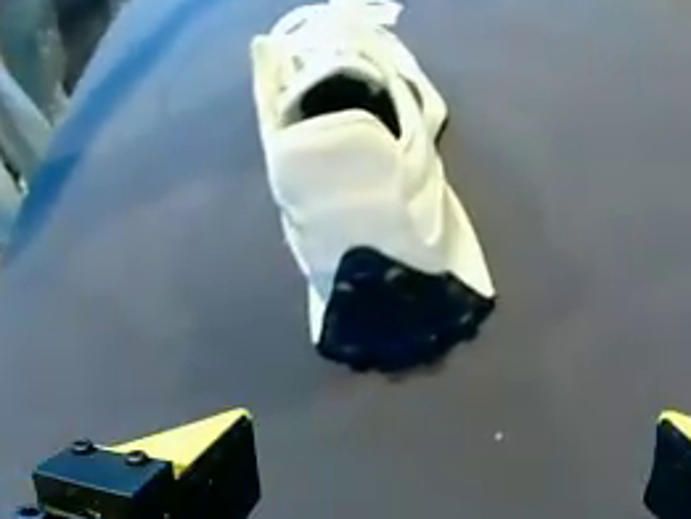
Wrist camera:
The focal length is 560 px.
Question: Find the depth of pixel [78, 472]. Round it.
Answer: about 8 centimetres

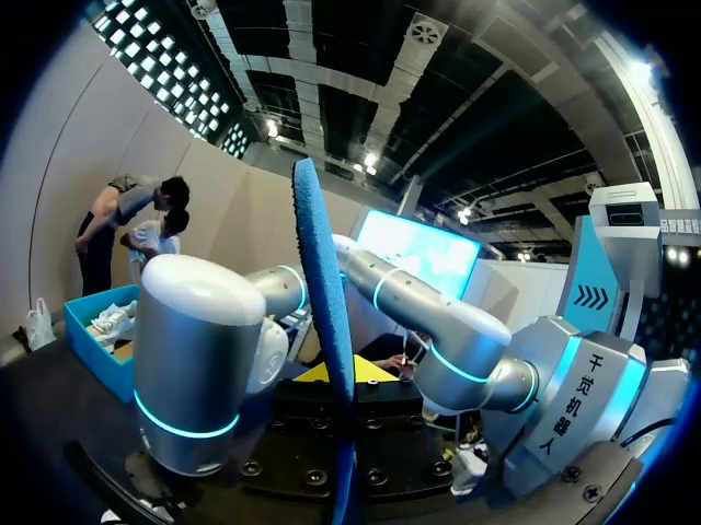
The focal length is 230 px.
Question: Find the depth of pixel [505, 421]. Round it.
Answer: about 36 centimetres

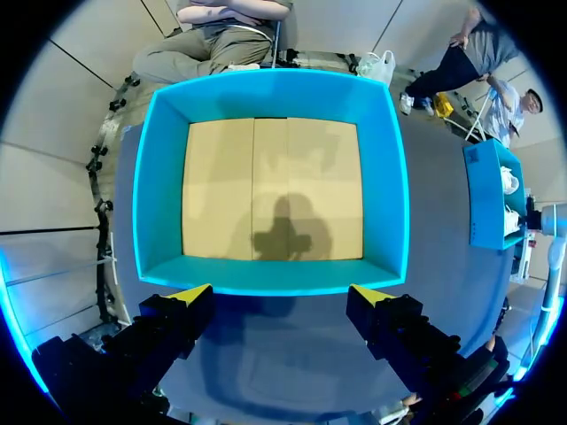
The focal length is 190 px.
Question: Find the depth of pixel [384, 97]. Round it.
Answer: about 21 centimetres

